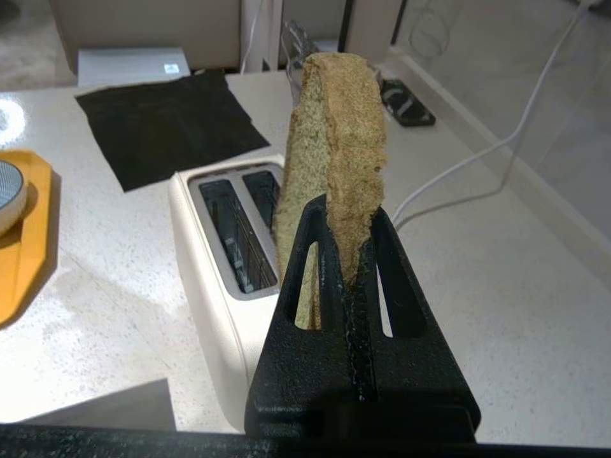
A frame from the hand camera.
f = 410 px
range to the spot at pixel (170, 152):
64 centimeters
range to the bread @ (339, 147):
9 centimeters
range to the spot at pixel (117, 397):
40 centimeters
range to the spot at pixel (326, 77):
10 centimeters
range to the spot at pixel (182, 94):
76 centimeters
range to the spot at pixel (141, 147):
64 centimeters
